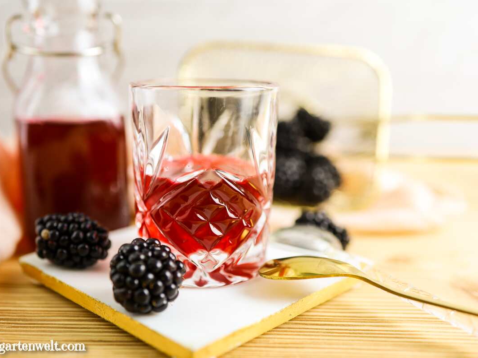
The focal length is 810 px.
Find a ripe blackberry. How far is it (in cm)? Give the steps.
Pixel: (145, 276)
Endpoints: (140, 238), (150, 312)
Span in pixels = √((150 − 140)² + (312 − 238)²) = 75 px
Physical span ≈ 2.1 cm
Distance from the camera = focal length × physical span ÷ span in pixels = 810 × 2.1 ÷ 75 = 22.7 cm
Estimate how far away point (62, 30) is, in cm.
30.6
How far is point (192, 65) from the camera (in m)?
0.407
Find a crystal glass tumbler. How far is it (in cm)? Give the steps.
Pixel: (206, 173)
Endpoints: (195, 79), (219, 284)
Span in pixels = √((219 − 195)² + (284 − 79)²) = 206 px
Physical span ≈ 6.5 cm
Distance from the camera = focal length × physical span ÷ span in pixels = 810 × 6.5 ÷ 206 = 25.6 cm
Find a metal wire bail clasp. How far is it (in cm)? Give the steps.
Pixel: (52, 53)
Endpoints: (5, 54), (120, 41)
Span in pixels = √((120 − 5)² + (54 − 41)²) = 116 px
Physical span ≈ 4.6 cm
Distance from the camera = focal length × physical span ÷ span in pixels = 810 × 4.6 ÷ 116 = 32.1 cm
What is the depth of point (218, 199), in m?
0.249
